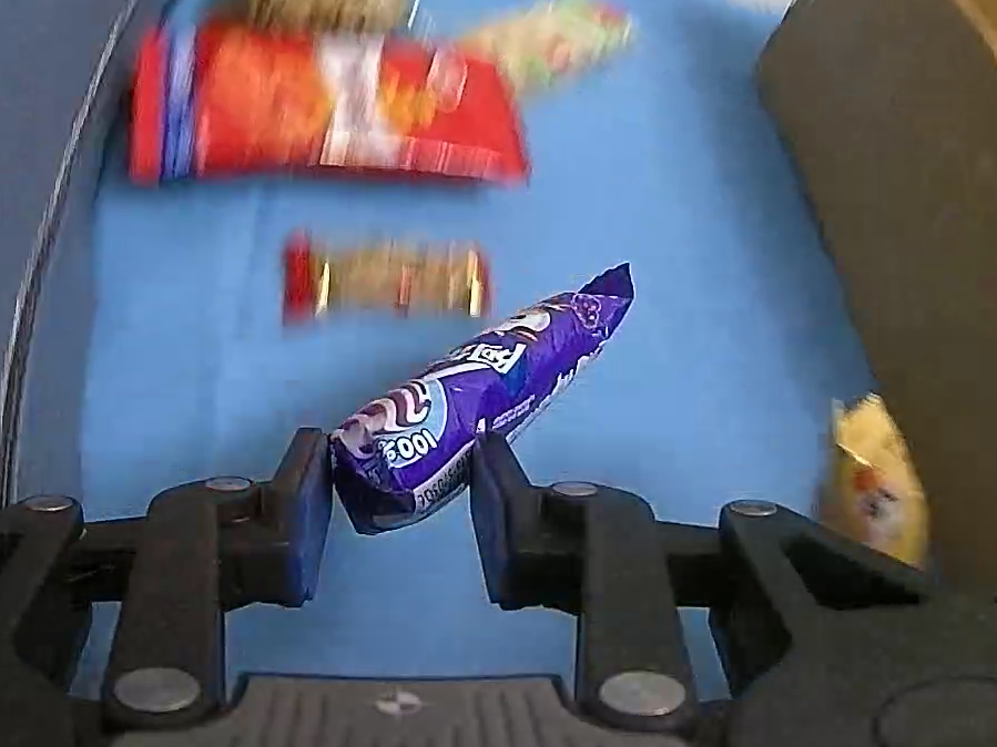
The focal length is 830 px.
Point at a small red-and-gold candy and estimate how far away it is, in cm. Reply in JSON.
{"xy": [389, 277], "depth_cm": 26.1}
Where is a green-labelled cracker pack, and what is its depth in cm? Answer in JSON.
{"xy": [550, 39], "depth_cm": 35.4}
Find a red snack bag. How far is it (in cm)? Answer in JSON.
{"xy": [317, 111], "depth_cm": 27.5}
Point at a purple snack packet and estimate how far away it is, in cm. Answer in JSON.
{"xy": [484, 399], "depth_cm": 15.3}
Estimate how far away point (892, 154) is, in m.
0.307
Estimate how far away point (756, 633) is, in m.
0.072
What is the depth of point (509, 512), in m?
0.110
